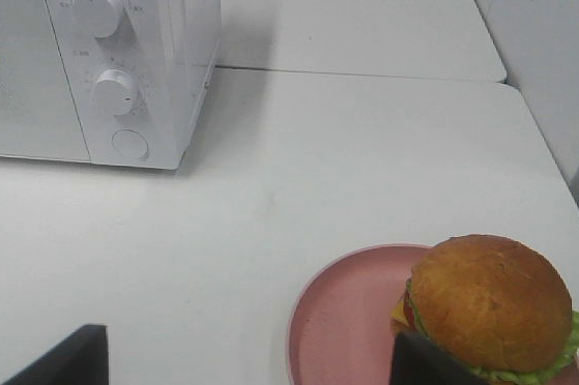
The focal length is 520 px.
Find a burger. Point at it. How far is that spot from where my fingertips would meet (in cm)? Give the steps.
Where the fingertips would meet: at (255, 362), depth ≈ 12.0 cm
Burger: at (491, 304), depth ≈ 29.3 cm
Forward = object depth − fingertip depth = 29.3 − 12.0 = 17.3 cm
Right of the fingertips ≈ 13.3 cm
Down from the fingertips ≈ 1.2 cm
Distance = √(forward² + right² + down²) = √(17.3² + 13.3² + 1.2²) = 21.9 cm
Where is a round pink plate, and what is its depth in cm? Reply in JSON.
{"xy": [337, 352], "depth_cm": 37.5}
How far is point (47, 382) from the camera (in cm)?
8.7
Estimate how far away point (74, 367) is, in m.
0.09
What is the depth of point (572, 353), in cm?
31.9
